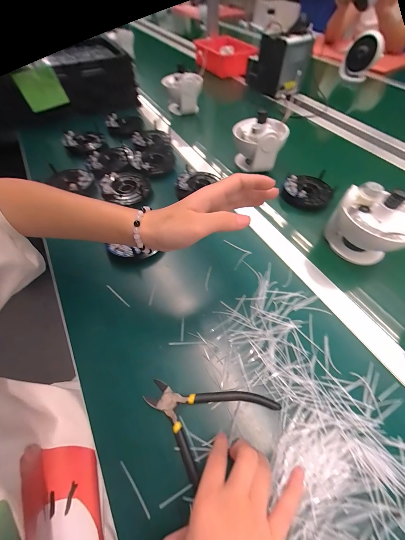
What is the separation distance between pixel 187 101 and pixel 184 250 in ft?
1.880

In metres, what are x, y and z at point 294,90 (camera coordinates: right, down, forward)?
(0.340, -0.663, 0.809)

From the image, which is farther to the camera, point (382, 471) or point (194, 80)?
point (194, 80)

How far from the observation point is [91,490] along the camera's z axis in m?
0.266

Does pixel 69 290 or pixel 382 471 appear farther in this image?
pixel 69 290

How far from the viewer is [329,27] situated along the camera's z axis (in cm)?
114.7

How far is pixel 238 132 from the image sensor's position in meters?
0.515

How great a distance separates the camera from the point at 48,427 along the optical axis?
11.17 inches

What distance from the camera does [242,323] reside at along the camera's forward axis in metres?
0.311

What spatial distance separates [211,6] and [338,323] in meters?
1.485

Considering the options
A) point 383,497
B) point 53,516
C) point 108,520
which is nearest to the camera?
point 383,497

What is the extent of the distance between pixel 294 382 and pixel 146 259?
0.274 meters

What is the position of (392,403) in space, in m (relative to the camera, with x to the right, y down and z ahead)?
(0.226, 0.158, 0.260)

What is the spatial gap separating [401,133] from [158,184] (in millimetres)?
1977

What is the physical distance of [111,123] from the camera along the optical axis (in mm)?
621

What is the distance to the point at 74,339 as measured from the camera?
0.327 meters

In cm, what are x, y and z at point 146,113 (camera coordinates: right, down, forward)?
(-18.7, -52.3, 73.1)

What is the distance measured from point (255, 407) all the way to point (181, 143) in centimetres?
73.8

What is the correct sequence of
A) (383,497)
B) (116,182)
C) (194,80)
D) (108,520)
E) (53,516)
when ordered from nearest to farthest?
(383,497)
(53,516)
(108,520)
(116,182)
(194,80)

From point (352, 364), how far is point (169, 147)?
0.565m

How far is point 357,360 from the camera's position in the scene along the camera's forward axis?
0.286 metres

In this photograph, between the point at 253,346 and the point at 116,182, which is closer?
the point at 253,346

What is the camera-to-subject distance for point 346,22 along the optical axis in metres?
1.171
